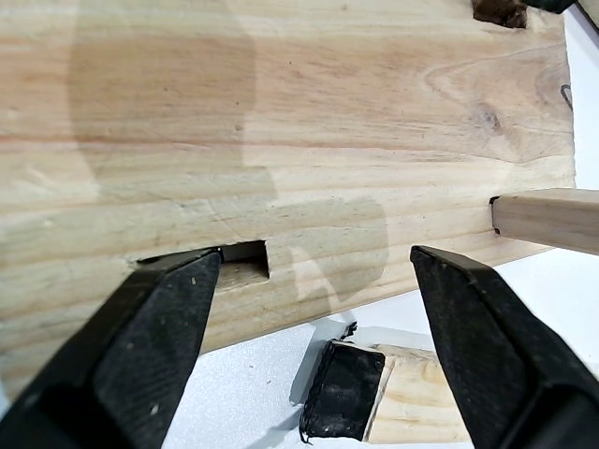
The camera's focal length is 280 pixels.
Operator: does pixel column 51, row 147 sit further than 5.2 inches away from the lens
(a) No (b) Yes
Robot: (a) No
Operator: Camera-to-pixel column 178, row 250 range?
(a) 13.4 inches (b) 3.6 inches (c) 7.0 inches (d) 1.9 inches
Robot: (b) 3.6 inches
Operator: For pixel column 554, row 184 and pixel column 189, row 308, which is farther from the camera?
(a) pixel column 189, row 308 (b) pixel column 554, row 184
Robot: (b) pixel column 554, row 184
